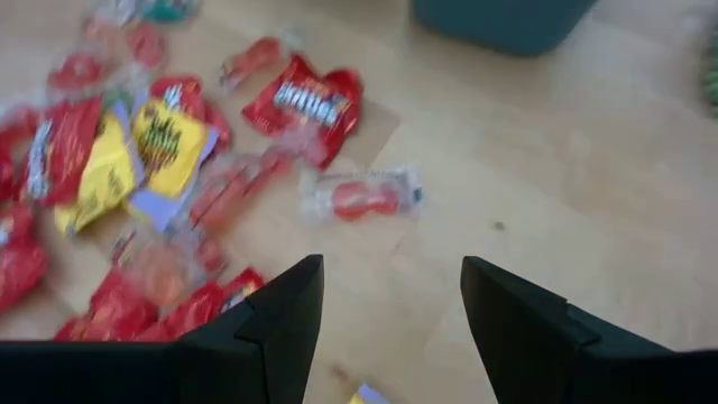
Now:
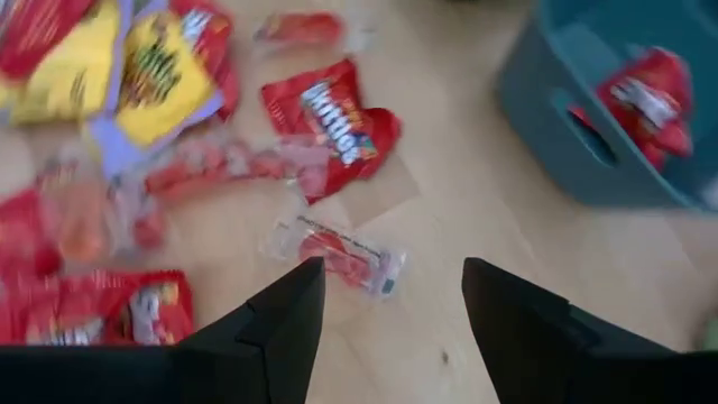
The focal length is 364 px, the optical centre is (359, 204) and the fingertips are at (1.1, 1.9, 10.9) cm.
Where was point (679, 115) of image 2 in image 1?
out of view
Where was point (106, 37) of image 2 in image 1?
[117, 139]
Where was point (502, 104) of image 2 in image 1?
[427, 24]
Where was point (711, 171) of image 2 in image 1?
out of view
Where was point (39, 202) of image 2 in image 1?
[122, 276]
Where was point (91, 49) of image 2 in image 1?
[111, 152]
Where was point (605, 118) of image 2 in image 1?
out of view
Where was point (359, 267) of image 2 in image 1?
[387, 193]
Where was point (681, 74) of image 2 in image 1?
out of view
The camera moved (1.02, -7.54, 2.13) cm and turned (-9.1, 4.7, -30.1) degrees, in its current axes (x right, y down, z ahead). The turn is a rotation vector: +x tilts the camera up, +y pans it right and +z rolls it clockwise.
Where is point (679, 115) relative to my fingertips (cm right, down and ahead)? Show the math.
In image 1: out of view, so can't triangulate
Estimated depth ≈ 21.9 cm
Right of the camera ≈ 19.5 cm
Down from the camera ≈ -5.5 cm
Offset = (right, down, depth) - fingertips = (19.5, -5.5, 21.9) - (1.1, 1.9, 10.9) = (18.4, -7.4, 11.0) cm
Between the fingers? no
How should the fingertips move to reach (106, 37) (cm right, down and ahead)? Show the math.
In image 1: (117, 139)
Lens distortion: small
With the camera's turn undone = (117, 139) rotated by (9.1, -4.7, 30.1) degrees = (144, -65)
Disparity in y = -65 - 37 = -102 px
Pixels from centre = -65 - 204 = -269 px
Depth = (focal length × move down - pixels from centre × move ahead) / disparity = (364 × (-7.54) - (-269) × 2.13) / (-102) = (-2744.56 - (-572.97)) / (-102) = -2171.59 / (-102) = 21.3 cm
Right of the camera ≈ -15.0 cm
Down from the camera ≈ -9.9 cm
Offset = (right, down, depth) - fingertips = (-15.0, -9.9, 21.3) - (1.1, 1.9, 10.9) = (-16.1, -11.8, 10.4) cm
Between the fingers? no
